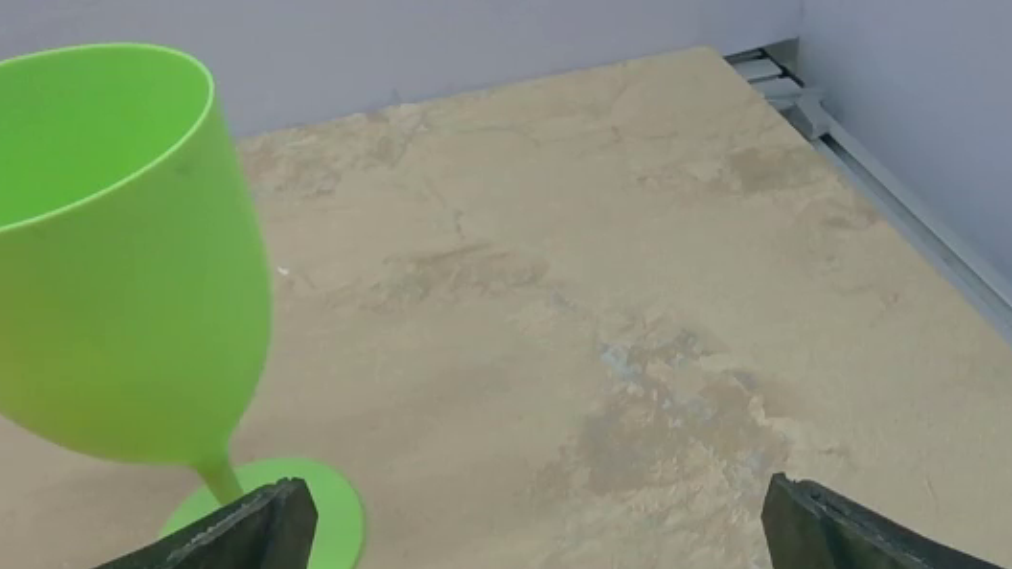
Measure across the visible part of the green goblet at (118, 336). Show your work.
Actual size ≈ 7.2 cm
Endpoints: (25, 426), (254, 208)
Size in pixels = √((254 − 25)² + (426 − 208)²) = 316 px
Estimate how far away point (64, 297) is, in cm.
16.4
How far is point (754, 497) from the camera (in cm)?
29.2
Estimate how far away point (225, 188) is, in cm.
18.5
